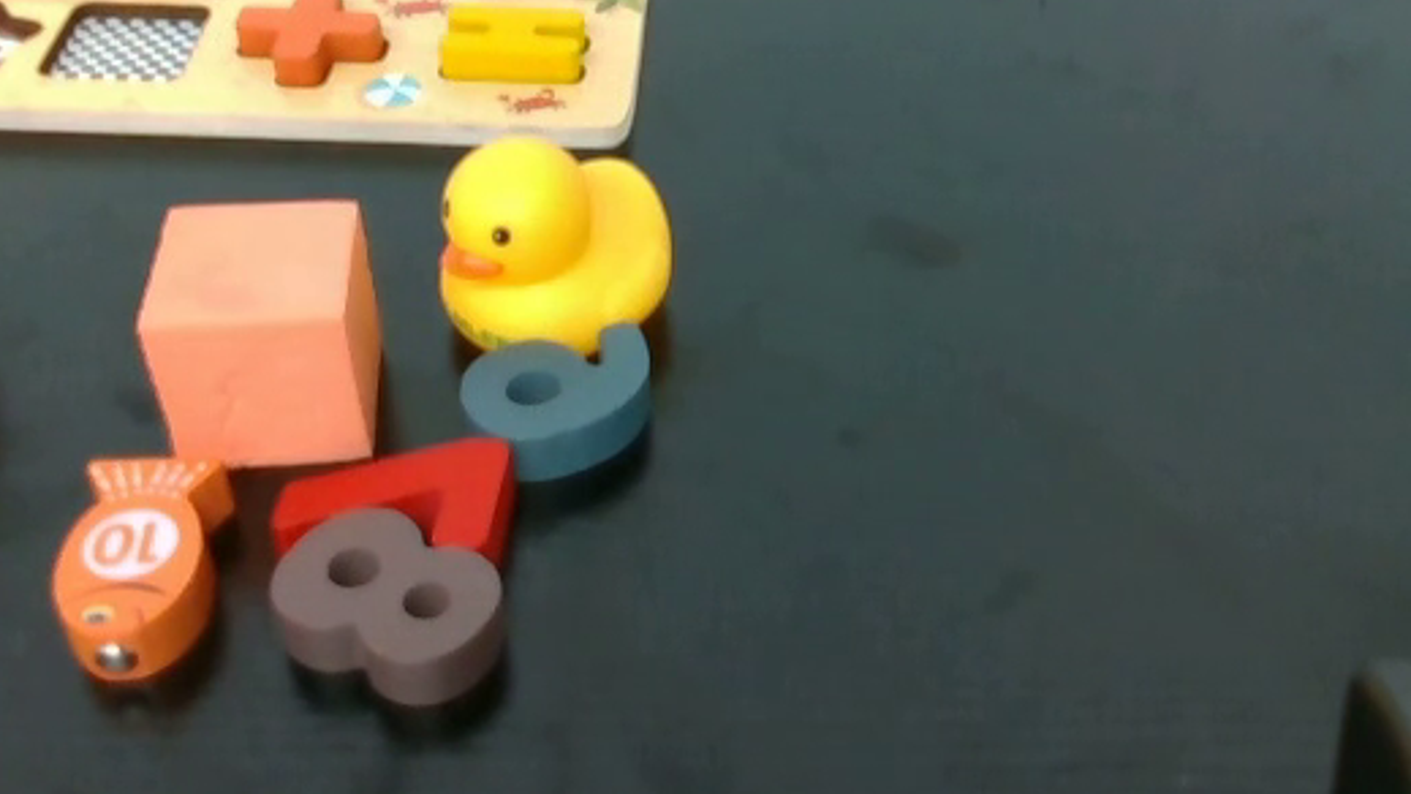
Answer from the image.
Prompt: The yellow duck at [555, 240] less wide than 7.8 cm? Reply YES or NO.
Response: YES

